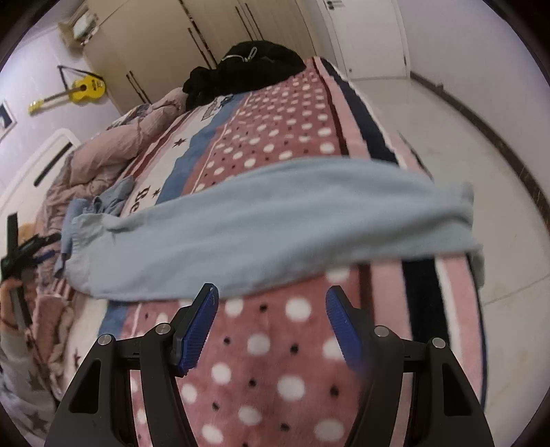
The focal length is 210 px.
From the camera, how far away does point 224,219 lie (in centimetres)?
23.2

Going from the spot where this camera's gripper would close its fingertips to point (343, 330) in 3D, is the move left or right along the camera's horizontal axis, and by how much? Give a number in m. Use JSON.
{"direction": "right", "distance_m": 0.032}

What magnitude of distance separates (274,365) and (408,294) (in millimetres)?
115

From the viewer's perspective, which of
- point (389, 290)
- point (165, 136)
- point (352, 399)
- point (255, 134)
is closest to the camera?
point (352, 399)

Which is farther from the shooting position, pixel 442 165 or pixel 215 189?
pixel 442 165

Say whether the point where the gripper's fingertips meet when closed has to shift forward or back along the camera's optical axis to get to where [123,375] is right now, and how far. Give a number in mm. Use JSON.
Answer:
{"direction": "back", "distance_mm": 76}

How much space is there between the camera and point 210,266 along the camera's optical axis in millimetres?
207

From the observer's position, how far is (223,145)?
1.315 feet

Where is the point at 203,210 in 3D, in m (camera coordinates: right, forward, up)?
(-0.084, 0.257, 0.030)

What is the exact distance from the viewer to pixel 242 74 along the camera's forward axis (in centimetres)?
60.4

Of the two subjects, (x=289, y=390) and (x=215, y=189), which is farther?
(x=215, y=189)

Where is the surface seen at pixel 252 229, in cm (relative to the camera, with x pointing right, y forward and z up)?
(-1.8, 20.9, 0.4)

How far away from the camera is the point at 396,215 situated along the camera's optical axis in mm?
161

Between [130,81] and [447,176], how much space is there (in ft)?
8.865

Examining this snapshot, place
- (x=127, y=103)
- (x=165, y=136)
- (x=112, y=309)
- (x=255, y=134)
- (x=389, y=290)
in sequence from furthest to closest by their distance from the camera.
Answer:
1. (x=127, y=103)
2. (x=165, y=136)
3. (x=255, y=134)
4. (x=112, y=309)
5. (x=389, y=290)

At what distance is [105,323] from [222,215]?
259 millimetres

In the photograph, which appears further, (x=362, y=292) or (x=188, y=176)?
(x=188, y=176)

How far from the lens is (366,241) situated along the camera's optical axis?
0.546 ft

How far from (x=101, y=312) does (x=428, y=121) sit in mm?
1823

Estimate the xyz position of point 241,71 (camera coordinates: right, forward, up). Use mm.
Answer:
(-103, 595, 589)

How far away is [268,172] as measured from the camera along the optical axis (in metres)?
0.253

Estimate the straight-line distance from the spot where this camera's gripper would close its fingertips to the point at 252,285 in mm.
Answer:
54

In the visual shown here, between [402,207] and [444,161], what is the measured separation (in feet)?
3.521

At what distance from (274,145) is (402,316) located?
0.296 metres

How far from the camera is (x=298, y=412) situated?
0.106 m

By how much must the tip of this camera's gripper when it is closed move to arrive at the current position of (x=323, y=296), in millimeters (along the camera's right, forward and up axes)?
(41, 27, -11)

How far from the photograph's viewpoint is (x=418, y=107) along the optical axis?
3.709 feet
